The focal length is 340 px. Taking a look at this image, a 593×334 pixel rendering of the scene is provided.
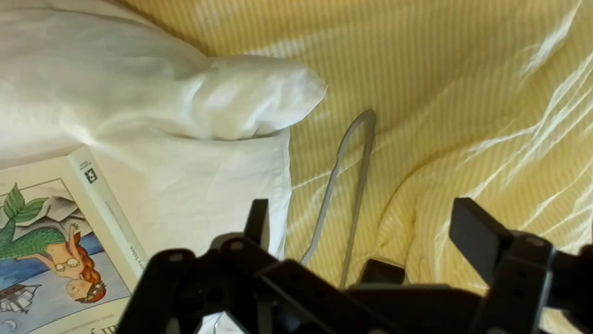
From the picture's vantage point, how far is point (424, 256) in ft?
1.502

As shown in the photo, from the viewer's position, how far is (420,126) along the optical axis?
16.18 inches

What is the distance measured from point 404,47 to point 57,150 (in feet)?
1.130

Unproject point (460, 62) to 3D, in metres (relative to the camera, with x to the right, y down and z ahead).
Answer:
(0.181, -0.119, 0.380)

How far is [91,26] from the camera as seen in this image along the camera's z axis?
0.253 meters

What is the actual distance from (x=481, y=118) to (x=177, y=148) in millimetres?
311

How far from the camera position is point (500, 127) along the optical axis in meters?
0.360

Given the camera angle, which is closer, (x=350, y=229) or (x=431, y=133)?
(x=431, y=133)

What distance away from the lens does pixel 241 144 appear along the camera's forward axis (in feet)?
0.896

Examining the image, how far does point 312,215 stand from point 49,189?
31.3cm

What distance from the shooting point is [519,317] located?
0.074 m

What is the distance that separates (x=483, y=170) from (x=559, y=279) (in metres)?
0.300

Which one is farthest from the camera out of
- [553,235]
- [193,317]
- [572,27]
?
[553,235]

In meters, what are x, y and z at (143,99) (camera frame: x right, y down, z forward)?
(-0.109, -0.049, 0.241)

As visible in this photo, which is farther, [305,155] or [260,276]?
[305,155]

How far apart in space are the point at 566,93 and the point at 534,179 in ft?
0.367

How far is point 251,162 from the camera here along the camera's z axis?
279 millimetres

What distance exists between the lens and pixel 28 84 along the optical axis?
0.743 feet

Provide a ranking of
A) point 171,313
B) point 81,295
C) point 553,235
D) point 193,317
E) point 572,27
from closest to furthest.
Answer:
point 171,313
point 193,317
point 81,295
point 572,27
point 553,235

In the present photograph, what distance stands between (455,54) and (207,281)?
377 mm

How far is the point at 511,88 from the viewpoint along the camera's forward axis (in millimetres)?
348

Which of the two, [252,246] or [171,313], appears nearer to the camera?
[171,313]

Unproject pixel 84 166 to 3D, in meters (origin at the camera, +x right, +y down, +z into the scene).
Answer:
(-0.150, -0.002, 0.239)
